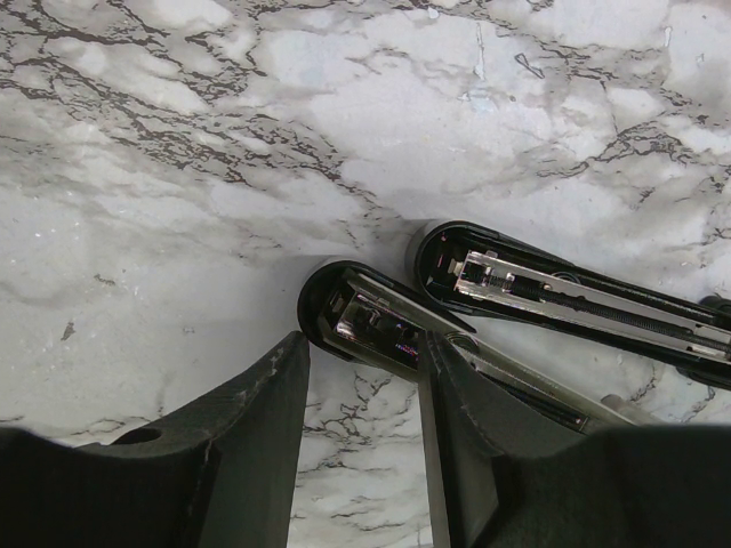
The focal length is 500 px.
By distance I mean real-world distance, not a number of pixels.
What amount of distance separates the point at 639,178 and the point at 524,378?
0.291 feet

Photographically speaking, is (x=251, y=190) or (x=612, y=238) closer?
(x=251, y=190)

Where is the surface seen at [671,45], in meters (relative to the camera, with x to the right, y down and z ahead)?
(0.112, -0.084, 0.174)

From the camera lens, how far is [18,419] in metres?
0.16

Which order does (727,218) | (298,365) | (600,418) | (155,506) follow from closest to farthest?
(155,506)
(298,365)
(600,418)
(727,218)

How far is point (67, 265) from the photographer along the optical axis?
0.15m

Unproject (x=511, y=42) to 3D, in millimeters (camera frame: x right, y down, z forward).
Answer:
(49, -77, 163)

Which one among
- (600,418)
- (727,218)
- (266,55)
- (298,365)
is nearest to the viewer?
(298,365)

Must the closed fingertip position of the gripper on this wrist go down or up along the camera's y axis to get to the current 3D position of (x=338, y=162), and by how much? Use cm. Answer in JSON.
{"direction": "up", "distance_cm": 5.6}

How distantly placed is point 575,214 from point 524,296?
48 millimetres

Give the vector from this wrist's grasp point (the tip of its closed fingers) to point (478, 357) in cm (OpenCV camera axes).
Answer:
(3.7, 0.7, 1.4)

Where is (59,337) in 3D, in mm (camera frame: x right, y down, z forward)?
(-93, 19, 154)

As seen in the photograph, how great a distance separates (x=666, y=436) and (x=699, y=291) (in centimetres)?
20.6

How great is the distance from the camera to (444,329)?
0.526 ft

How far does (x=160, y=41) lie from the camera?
14.3cm

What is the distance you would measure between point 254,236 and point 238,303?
0.02m

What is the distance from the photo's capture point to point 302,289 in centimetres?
16.2

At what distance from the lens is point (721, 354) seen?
179 mm

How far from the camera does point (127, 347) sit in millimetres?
159

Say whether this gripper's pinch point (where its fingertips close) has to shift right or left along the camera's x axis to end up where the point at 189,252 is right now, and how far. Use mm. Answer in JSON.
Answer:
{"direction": "left", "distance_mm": 55}

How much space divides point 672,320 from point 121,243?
185mm

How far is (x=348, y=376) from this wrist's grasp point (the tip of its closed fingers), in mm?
32

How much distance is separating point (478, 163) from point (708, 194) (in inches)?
4.02

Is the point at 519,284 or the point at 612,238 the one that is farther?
the point at 612,238

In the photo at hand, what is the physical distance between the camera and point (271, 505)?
0.09 metres

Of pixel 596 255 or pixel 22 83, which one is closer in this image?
pixel 22 83

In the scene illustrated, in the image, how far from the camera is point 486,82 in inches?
6.45
